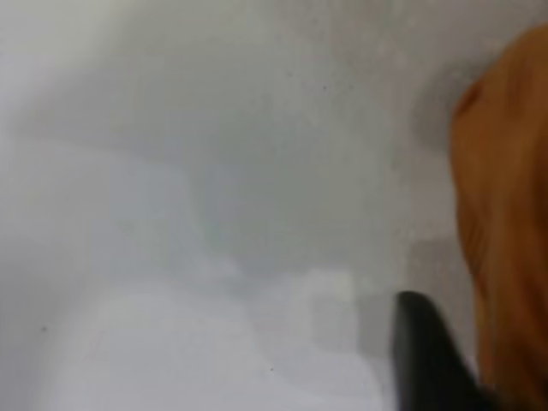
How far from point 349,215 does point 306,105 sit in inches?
1.56

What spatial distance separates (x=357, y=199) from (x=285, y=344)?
0.060 metres

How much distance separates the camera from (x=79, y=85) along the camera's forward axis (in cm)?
14.3

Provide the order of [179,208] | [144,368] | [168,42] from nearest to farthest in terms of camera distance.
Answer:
1. [168,42]
2. [179,208]
3. [144,368]

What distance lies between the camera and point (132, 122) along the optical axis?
149 mm

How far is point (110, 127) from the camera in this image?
0.488 ft

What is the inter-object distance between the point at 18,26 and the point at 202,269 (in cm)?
8.6

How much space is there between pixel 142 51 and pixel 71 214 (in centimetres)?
5.4

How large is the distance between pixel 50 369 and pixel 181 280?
0.056 m

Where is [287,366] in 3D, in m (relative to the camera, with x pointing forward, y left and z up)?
(0.194, -0.003, -0.057)

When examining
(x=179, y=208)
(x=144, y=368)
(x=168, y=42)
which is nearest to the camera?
(x=168, y=42)

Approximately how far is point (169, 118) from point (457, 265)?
0.359 ft

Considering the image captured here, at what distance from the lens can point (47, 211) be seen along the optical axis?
0.157 meters

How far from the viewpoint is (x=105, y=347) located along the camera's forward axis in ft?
0.590

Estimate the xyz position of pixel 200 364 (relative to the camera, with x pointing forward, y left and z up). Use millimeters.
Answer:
(188, 28, -55)

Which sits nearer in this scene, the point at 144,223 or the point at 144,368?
the point at 144,223

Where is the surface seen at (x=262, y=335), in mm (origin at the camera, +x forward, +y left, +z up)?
(186, 6, -44)

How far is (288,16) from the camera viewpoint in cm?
14.2

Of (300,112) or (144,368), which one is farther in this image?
(144,368)

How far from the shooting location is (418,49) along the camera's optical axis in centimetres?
15.0

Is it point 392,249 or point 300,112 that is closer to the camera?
point 300,112

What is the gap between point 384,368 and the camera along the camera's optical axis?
0.656 feet

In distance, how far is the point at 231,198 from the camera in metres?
0.162
